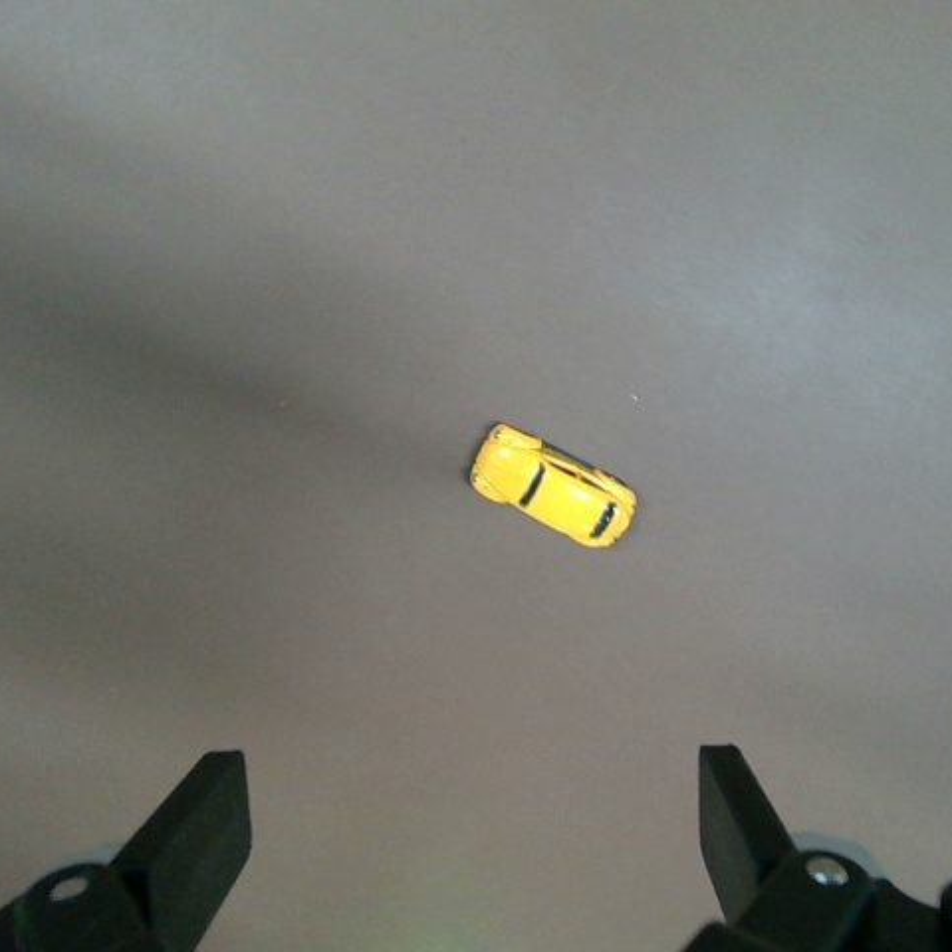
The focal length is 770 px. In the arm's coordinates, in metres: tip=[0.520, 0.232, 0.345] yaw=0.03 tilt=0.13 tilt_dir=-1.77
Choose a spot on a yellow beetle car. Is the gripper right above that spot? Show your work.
Yellow beetle car: at (518, 471)
Going straight down, the gripper lands at: (517, 458)
Gap right in the image ≈ 0.001 m
Gap up in the image ≈ -0.007 m
Image right, in the arm's axes = (cos(yaw), sin(yaw)) = (cos(0.03), sin(0.03)) = (1.000, 0.030)
Image up, in the arm's axes = (-sin(yaw), cos(yaw)) = (-0.030, 1.000)
Move = gap right · image right + gap up · image up = 0.001 · (1.000, 0.030) + (-0.007) · (-0.030, 1.000) = (0.001, -0.007) m
Target = tip + move = (0.520, 0.232) + (0.001, -0.007) = (0.521, 0.225) m
Length of the move = √(0.001² + (-0.007)²) = 0.007 m
Lined up (within 0.02 m)? 0.007 < 0.02, so yes
